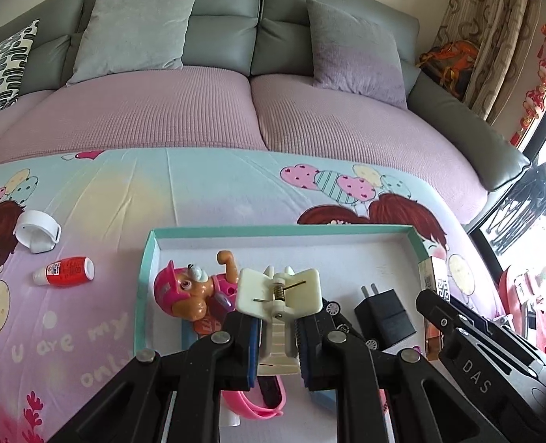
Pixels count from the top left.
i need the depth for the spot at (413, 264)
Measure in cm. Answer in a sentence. The depth of the spot at (413, 264) is 25.7 cm.
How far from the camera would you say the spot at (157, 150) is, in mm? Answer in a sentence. The estimated depth of the spot at (157, 150) from the camera is 318 mm.
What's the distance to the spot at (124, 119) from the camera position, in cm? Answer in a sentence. The estimated depth of the spot at (124, 119) from the camera is 37.1 cm.
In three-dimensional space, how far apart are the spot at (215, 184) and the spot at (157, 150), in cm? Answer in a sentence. The actual distance between the spot at (215, 184) and the spot at (157, 150) is close to 12.1 cm.
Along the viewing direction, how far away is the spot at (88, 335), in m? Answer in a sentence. In camera coordinates, the spot at (88, 335) has a depth of 0.147 m.
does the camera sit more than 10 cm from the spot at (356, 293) yes
